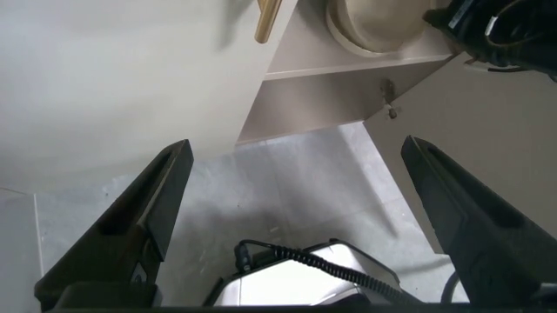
nearer of the point at <136, 27> and the point at <23, 108>	point at <136, 27>
depth reading for the point at <278, 203> (mm)	754
nearer the camera, the point at <538, 41> or the point at <205, 204>	point at <538, 41>
distance between the point at <136, 27> and the point at <205, 204> (mm)	547
the point at <526, 187> z distance from camera (mm)	414
the point at <187, 263> camera range (mm)	657
